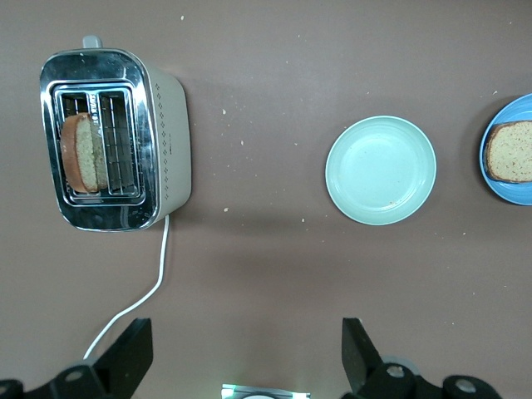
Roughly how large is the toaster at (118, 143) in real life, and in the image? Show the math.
Real size ~ 24.3 cm
Edges: (106, 48), (129, 229)
Size in pixels = sqrt((129 - 106)**2 + (229 - 48)**2) = 182 px
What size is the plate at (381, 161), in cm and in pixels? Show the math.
Real size ~ 20.0 cm
Edges: (341, 210), (420, 130)
Size in pixels = sqrt((420 - 341)**2 + (210 - 130)**2) = 112 px
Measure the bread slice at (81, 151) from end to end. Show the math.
Real size ~ 10.0 cm
Edges: (77, 114), (87, 192)
Size in pixels = sqrt((87 - 77)**2 + (192 - 114)**2) = 79 px
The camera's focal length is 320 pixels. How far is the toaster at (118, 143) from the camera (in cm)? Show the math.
Distance from the camera = focal length * real size / size in pixels = 320 * 24.3 / 182 = 42.7 cm
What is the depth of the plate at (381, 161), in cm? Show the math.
Distance from the camera = focal length * real size / size in pixels = 320 * 20.0 / 112 = 57.1 cm
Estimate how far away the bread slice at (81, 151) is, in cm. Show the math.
Distance from the camera = focal length * real size / size in pixels = 320 * 10.0 / 79 = 40.5 cm
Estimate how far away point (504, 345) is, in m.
0.662
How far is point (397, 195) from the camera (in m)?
0.604
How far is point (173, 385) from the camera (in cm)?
72.1
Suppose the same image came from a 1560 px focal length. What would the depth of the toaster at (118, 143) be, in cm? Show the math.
Distance from the camera = focal length * real size / size in pixels = 1560 * 24.3 / 182 = 208.3 cm
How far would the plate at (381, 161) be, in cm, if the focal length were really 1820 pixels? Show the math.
Distance from the camera = focal length * real size / size in pixels = 1820 * 20.0 / 112 = 325.0 cm
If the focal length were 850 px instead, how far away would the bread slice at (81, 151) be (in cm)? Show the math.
Distance from the camera = focal length * real size / size in pixels = 850 * 10.0 / 79 = 107.6 cm
